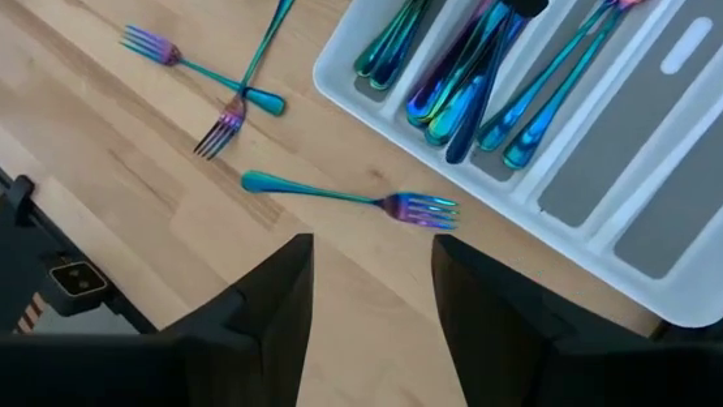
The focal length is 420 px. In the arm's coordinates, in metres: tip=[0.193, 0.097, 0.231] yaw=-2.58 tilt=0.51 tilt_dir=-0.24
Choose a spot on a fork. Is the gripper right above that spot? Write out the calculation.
Fork: at (425, 210)
Spot straight below the gripper: (459, 197)
Offset right in the picture ≈ -0.026 m
Offset up in the picture ≈ -0.012 m
Picture right, in the arm's axes = (cos(yaw), sin(yaw)) = (cos(-2.58), sin(-2.58)) = (-0.846, -0.533)
Picture up, in the arm's axes = (-sin(yaw), cos(yaw)) = (0.533, -0.846)
Move = offset right · picture right + offset up · picture up = -0.026 · (-0.846, -0.533) + (-0.012) · (0.533, -0.846) = (0.016, 0.024) m
Goal = tip + move = (0.193, 0.097) + (0.016, 0.024) = (0.209, 0.121) m
Length of the move = √(0.016² + 0.024²) = 0.029 m
Lined up (within 0.02 m)? 0.029 ≥ 0.02, so no
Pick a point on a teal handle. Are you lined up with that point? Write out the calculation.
Teal handle: at (259, 183)
Spot straight below the gripper: (459, 197)
Offset right in the picture ≈ -0.181 m
Offset up in the picture ≈ 0.010 m
Picture right, in the arm's axes = (cos(yaw), sin(yaw)) = (cos(-2.58), sin(-2.58)) = (-0.846, -0.533)
Picture up, in the arm's axes = (-sin(yaw), cos(yaw)) = (0.533, -0.846)
Move = offset right · picture right + offset up · picture up = -0.181 · (-0.846, -0.533) + 0.010 · (0.533, -0.846) = (0.158, 0.088) m
Goal = tip + move = (0.193, 0.097) + (0.158, 0.088) = (0.351, 0.185) m
Length of the move = √(0.158² + 0.088²) = 0.181 m
Lined up (within 0.02 m)? 0.181 ≥ 0.02, so no
